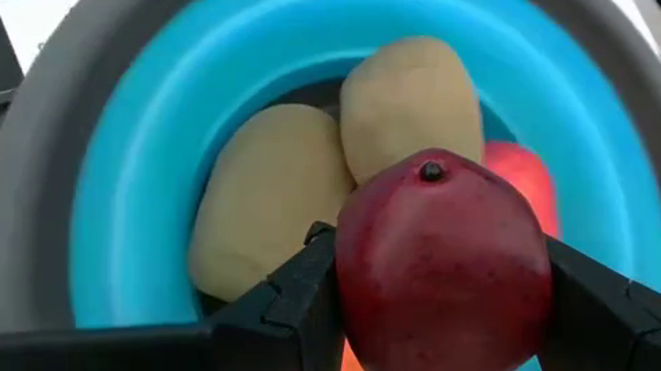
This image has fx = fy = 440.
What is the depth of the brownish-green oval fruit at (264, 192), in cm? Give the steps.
Physical size ≈ 6.0 cm
Edge pixels: (189, 253), (338, 133)
Size in pixels = √((338 − 189)² + (253 − 133)²) = 191 px
Distance = focal length × physical size ÷ size in pixels = 440 × 6.0 ÷ 191 = 13.8 cm
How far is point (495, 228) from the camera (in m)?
0.077
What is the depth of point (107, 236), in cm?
10.8
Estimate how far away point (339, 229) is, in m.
0.088
